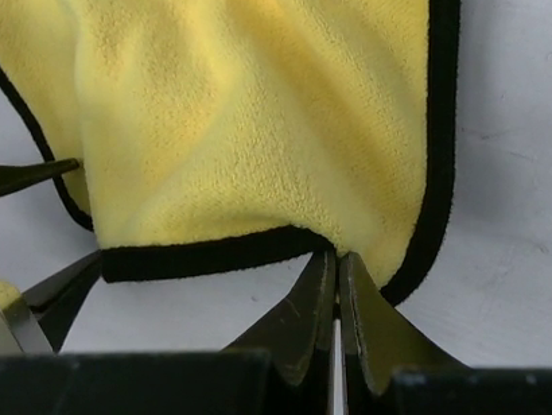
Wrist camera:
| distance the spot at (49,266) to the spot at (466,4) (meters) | 0.266 |
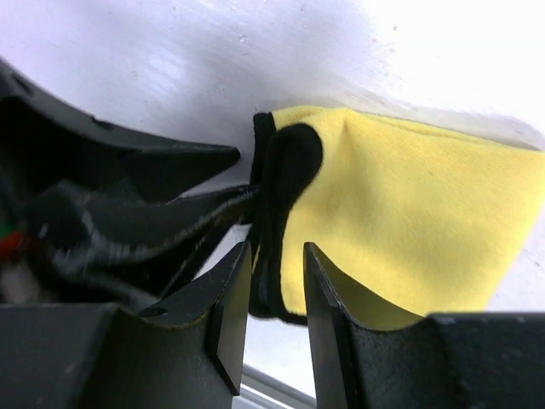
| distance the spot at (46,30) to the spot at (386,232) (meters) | 0.218 |
